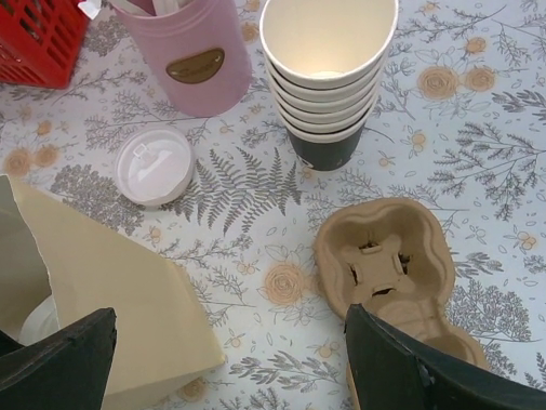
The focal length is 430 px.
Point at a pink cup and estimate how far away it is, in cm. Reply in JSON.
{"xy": [194, 49], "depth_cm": 37.9}
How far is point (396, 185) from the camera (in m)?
0.429
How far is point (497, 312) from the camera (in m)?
0.389
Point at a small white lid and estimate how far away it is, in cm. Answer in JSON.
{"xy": [155, 162], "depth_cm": 47.5}
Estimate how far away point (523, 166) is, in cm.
40.8
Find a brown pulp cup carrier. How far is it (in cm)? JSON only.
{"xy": [383, 259], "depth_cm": 39.3}
